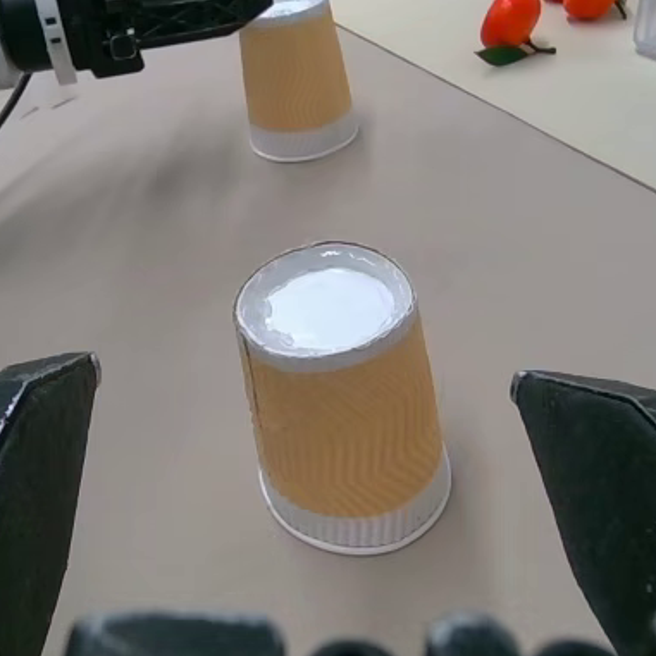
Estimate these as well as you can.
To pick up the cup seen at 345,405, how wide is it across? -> 2.2 inches.
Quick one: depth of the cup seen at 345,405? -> 7.6 inches.
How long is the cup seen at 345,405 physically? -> 4.1 inches.
